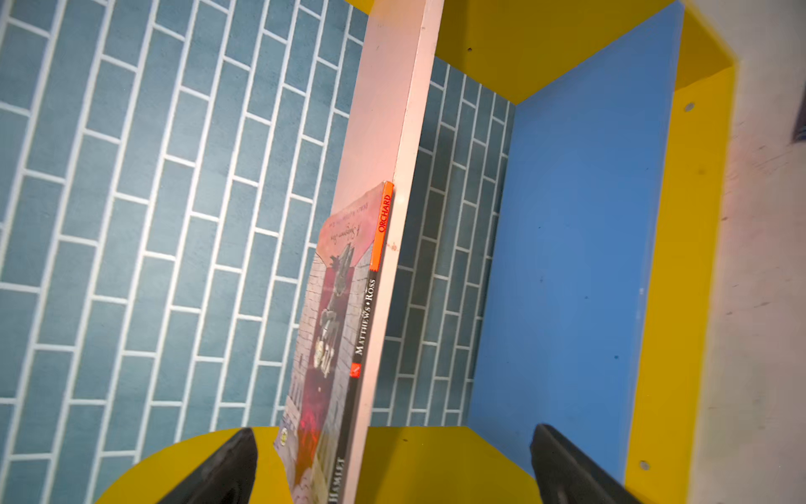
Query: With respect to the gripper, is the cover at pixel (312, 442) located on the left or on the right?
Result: Left
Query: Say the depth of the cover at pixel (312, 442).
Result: Approximately 17.3 cm
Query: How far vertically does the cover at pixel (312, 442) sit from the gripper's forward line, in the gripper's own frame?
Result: Down by 7.8 cm
